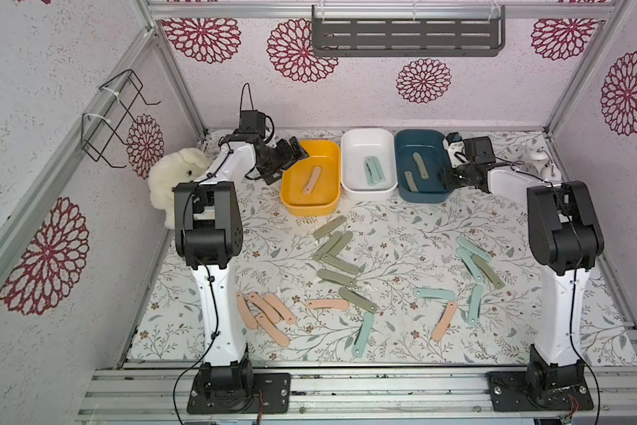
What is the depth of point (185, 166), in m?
0.894
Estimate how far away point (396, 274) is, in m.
0.922
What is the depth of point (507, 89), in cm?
116.6
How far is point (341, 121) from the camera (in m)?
1.260
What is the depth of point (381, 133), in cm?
115.3
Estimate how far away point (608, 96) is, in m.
1.014
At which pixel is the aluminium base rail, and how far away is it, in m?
(458, 394), 0.769 m
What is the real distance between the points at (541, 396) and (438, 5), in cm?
87.6
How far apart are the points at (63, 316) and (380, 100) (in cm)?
94.4
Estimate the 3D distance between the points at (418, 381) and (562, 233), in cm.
44.9
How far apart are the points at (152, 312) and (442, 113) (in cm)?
99.8
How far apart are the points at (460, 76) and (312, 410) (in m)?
0.949
